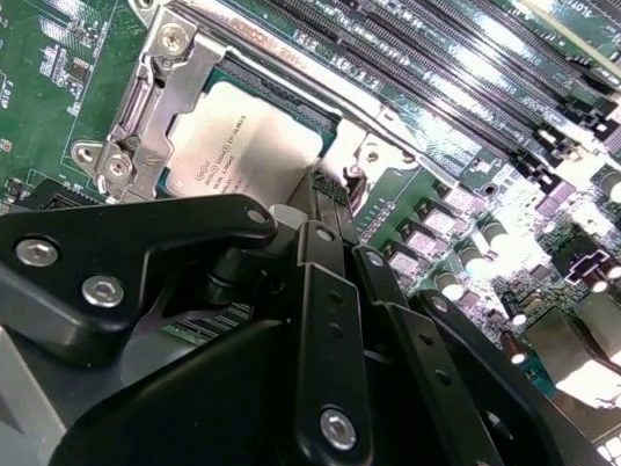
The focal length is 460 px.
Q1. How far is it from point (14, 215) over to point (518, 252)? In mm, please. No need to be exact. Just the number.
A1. 163

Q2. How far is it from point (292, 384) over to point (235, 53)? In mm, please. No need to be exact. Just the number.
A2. 100

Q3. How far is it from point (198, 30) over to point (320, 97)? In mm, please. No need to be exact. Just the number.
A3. 40

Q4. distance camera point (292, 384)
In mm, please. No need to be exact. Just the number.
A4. 70

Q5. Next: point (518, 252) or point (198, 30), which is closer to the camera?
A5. point (198, 30)

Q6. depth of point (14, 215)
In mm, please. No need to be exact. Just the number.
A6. 74

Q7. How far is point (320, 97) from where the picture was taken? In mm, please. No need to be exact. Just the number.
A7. 141

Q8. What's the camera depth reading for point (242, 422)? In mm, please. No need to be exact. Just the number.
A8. 66

